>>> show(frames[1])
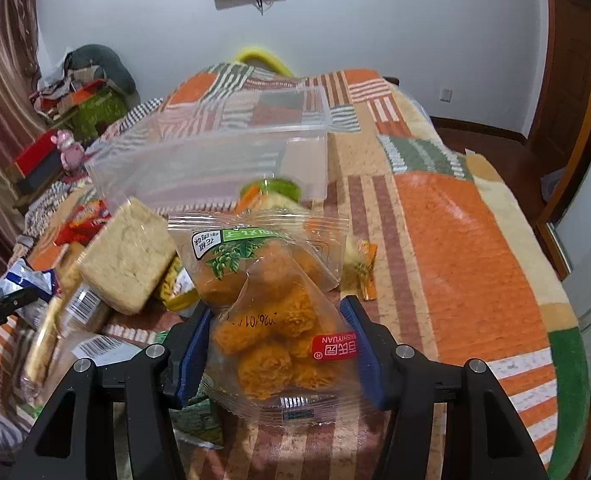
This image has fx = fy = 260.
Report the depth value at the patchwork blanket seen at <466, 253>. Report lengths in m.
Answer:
0.170
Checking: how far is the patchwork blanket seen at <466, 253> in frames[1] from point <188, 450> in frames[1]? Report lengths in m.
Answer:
0.225
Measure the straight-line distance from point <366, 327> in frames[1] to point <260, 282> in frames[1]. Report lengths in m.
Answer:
0.043
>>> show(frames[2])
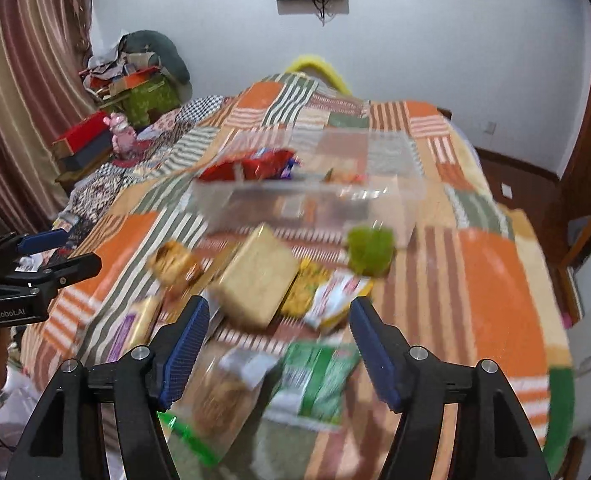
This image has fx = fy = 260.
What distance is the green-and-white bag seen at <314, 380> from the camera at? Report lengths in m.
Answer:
0.155
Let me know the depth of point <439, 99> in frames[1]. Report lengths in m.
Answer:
1.393
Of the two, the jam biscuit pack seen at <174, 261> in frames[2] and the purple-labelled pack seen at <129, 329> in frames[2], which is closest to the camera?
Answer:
purple-labelled pack
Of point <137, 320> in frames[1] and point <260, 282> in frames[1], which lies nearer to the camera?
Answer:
point <260, 282> in frames[1]
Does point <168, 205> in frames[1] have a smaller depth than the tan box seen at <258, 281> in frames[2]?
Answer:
No
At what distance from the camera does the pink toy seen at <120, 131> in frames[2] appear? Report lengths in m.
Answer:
0.894
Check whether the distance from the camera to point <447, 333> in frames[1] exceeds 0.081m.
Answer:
Yes
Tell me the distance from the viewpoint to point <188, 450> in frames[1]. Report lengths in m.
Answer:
0.094
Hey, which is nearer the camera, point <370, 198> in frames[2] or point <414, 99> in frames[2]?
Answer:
point <370, 198> in frames[2]
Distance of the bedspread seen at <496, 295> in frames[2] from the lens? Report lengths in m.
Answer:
0.209
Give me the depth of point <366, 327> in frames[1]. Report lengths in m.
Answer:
0.090
